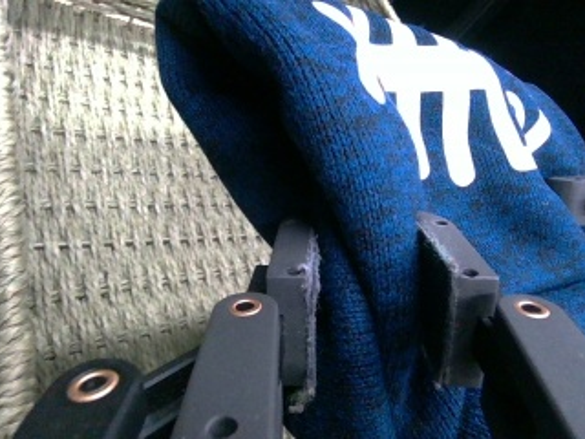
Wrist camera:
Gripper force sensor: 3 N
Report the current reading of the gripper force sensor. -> 3 N
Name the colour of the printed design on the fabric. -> White
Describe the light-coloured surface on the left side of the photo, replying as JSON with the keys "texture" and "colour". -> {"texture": "woven", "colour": "beige"}
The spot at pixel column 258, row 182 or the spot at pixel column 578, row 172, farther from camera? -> the spot at pixel column 578, row 172
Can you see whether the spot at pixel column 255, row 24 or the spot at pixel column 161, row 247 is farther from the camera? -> the spot at pixel column 161, row 247
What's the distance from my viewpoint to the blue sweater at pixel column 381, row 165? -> 87 millimetres
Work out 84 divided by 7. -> 12
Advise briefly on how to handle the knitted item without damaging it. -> Grip gently and avoid snagging the knit
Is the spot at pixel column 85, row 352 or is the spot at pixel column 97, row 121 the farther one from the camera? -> the spot at pixel column 97, row 121
